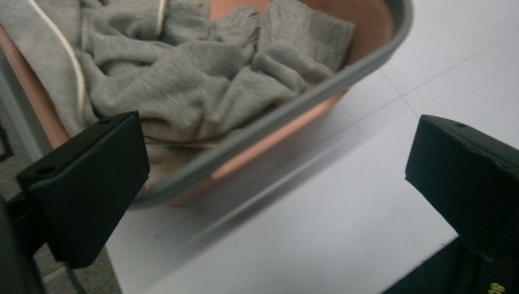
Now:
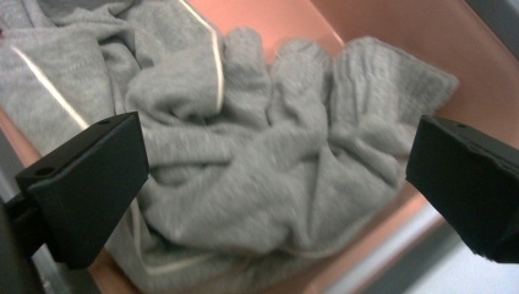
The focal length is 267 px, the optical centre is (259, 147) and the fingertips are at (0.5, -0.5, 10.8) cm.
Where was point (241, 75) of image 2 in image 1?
[182, 12]
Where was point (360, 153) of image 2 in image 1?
[269, 67]
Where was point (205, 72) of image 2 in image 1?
[150, 1]
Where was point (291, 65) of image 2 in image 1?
[228, 16]
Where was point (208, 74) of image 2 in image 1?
[152, 1]
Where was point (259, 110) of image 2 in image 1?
[194, 37]
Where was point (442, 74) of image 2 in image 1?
[343, 21]
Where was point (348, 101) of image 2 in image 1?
[266, 36]
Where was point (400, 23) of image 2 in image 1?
out of view
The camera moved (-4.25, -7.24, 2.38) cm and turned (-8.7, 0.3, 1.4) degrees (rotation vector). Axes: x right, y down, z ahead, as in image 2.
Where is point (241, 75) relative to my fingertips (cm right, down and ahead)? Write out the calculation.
In image 1: (182, 12)
Lens distortion: small
Corrected for the turn = (182, 12) rotated by (8.7, -0.3, -1.4) degrees = (169, -42)
Disparity in y = -42 - 75 = -117 px
Pixels from centre = -42 - 147 = -189 px
Depth = (focal length * move down - pixels from centre * move ahead) / disparity = (267 * (-7.24) - (-189) * 2.38) / (-117) = (-1933.08 - (-449.82)) / (-117) = -1483.26 / (-117) = 12.7 cm
Right of the camera = (x - centre x) * depth / focal length = (241 - 259) * 12.7 / 267 = -0.9 cm
Down from the camera = (y - centre y) * depth / focal length = (75 - 147) * 12.7 / 267 = -3.4 cm
Offset = (right, down, depth) - fingertips = (-0.9, -3.4, 12.7) - (0.5, -0.5, 10.8) = (-1.4, -2.9, 1.9) cm
Between the fingers? no
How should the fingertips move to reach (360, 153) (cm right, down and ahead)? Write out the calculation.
In image 1: (269, 67)
Lens distortion: small
Corrected for the turn = (269, 67) rotated by (8.7, -0.3, -1.4) degrees = (266, 20)
Disparity in y = 20 - 153 = -133 px
Pixels from centre = 20 - 147 = -127 px
Depth = (focal length * move down - pixels from centre * move ahead) / disparity = (267 * (-7.24) - (-127) * 2.38) / (-133) = (-1933.08 - (-302.26)) / (-133) = -1630.82 / (-133) = 12.3 cm
Right of the camera = (x - centre x) * depth / focal length = (360 - 259) * 12.3 / 267 = 4.7 cm
Down from the camera = (y - centre y) * depth / focal length = (153 - 147) * 12.3 / 267 = 0.3 cm
Offset = (right, down, depth) - fingertips = (4.7, 0.3, 12.3) - (0.5, -0.5, 10.8) = (4.2, 0.8, 1.5) cm
Between the fingers? maybe
